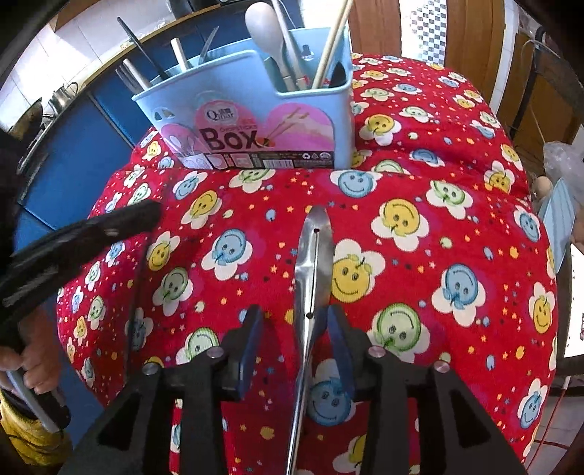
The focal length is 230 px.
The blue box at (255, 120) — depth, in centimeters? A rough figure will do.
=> 14
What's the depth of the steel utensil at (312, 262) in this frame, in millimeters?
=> 129
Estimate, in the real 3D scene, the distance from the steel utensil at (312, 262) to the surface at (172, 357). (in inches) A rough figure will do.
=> 5
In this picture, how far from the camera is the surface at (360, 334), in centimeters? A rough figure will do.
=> 9
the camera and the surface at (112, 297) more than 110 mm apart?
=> Yes
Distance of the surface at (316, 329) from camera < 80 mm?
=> No
